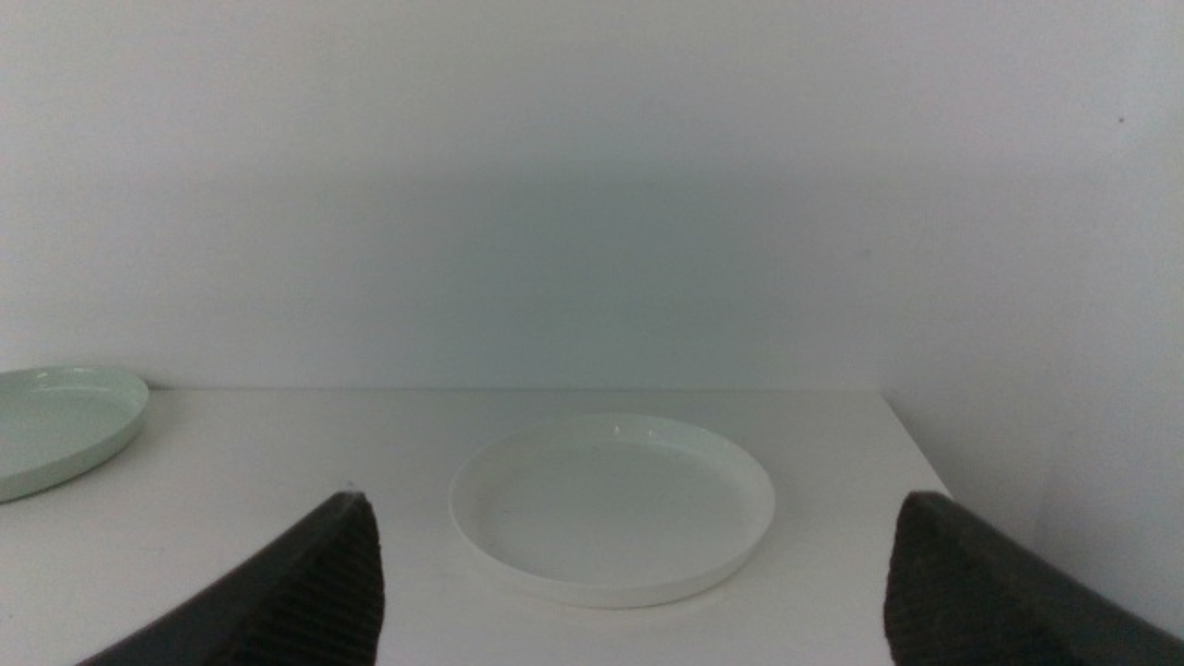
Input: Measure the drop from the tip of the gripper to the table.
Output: Around 8.0 inches
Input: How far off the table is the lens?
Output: Around 10.8 inches
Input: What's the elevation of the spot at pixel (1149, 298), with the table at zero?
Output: Around 4.0 inches
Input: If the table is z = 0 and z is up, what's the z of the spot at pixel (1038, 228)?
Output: Around 5.2 inches
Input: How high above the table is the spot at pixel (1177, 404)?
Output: Around 2.0 inches
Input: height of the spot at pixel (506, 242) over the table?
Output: Around 4.7 inches
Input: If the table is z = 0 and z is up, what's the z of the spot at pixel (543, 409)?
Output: Around 0.0 inches
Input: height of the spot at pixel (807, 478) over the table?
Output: Around 0.0 inches
